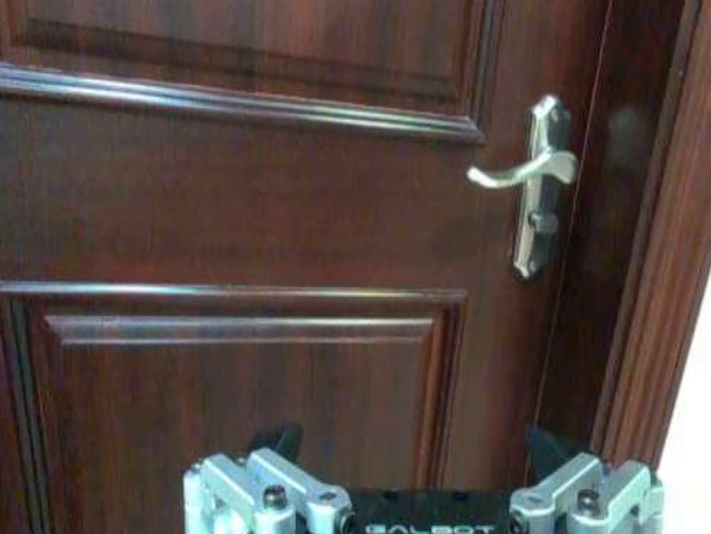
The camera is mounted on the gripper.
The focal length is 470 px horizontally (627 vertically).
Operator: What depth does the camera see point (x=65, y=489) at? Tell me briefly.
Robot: 486 millimeters.
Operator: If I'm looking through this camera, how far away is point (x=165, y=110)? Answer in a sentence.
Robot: It's roughly 414 millimeters from the lens.
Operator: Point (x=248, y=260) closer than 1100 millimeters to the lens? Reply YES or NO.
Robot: YES
